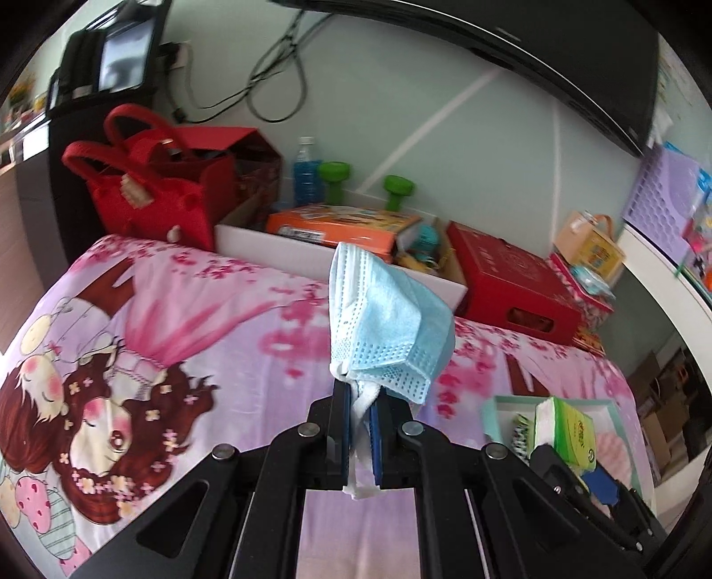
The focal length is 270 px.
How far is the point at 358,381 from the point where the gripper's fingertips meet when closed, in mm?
33

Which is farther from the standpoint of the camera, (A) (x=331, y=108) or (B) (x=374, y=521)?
(A) (x=331, y=108)

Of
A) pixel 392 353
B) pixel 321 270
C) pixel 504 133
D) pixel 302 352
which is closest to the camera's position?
pixel 392 353

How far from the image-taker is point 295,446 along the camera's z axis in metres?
0.070

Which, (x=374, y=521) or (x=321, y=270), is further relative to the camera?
(x=321, y=270)

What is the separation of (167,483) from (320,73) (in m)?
0.743

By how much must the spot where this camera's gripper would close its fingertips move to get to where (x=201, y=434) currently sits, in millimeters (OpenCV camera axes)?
(-132, 76, 61)

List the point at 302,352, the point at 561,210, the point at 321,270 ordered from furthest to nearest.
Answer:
the point at 561,210, the point at 321,270, the point at 302,352

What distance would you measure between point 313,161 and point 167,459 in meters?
0.606

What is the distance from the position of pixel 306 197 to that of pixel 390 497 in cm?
59.9

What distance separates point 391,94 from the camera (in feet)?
1.568

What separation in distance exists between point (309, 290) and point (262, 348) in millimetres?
122

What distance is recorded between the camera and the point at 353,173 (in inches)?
24.09

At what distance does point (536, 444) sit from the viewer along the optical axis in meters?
0.137

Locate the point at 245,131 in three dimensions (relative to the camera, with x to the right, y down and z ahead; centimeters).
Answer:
(-18.9, -30.4, 37.6)

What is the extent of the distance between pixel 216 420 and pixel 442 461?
0.214 m

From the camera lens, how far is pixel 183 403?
208 mm

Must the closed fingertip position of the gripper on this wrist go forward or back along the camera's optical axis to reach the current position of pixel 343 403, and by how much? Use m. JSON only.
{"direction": "back", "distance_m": 0.040}

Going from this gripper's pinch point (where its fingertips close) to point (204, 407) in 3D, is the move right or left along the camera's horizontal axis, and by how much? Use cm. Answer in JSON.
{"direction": "left", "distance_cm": 13.8}

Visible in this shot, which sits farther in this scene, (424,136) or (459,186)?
(459,186)

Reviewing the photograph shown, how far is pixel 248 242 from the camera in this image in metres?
0.393

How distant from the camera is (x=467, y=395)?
0.299 m

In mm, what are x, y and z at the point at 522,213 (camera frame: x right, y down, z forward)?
(457, -255, 613)

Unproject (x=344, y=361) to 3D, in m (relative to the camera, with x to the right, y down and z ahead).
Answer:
(-0.004, 0.021, 0.101)

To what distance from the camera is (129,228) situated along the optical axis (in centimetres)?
36.7

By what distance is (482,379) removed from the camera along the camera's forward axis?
12.70 inches

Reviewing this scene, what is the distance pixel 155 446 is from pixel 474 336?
1.377 feet
